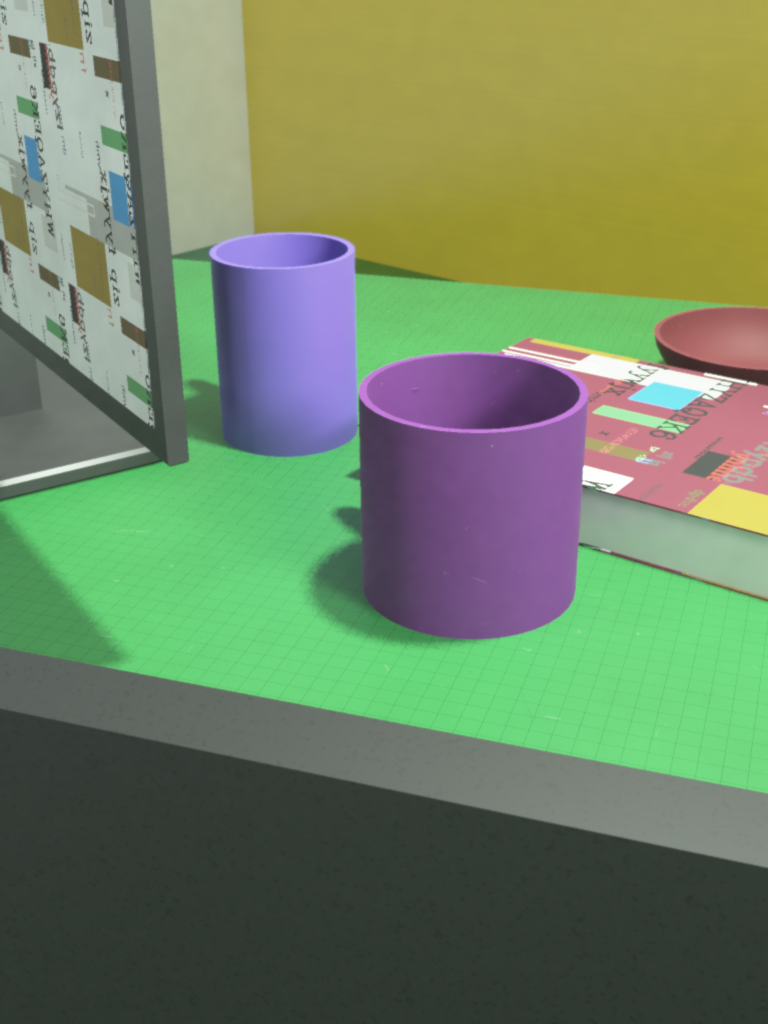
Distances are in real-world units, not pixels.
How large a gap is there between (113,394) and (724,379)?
0.335 metres

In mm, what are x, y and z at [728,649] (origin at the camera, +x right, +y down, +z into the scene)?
(129, 52, 473)

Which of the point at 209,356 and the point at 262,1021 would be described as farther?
the point at 209,356

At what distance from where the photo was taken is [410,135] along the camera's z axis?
14.091 ft

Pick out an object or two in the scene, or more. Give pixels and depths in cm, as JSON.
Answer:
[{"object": "mug", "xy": [471, 493], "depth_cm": 45.5}]

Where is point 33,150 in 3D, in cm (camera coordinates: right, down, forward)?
(-13.2, -13.6, 47.4)

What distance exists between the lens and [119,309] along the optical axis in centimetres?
43.8

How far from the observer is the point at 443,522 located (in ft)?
1.514

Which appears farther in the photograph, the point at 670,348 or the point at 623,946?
the point at 670,348

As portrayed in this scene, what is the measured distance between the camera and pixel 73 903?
27.3 cm

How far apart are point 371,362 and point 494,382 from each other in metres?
0.254

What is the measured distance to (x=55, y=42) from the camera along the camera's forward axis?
42.6 centimetres

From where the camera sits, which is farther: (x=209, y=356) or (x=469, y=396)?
(x=209, y=356)

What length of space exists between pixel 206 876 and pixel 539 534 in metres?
0.242

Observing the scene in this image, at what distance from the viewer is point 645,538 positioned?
1.740 feet

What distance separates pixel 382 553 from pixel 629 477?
0.126 metres

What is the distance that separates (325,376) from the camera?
62.9 centimetres

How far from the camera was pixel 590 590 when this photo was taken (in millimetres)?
515
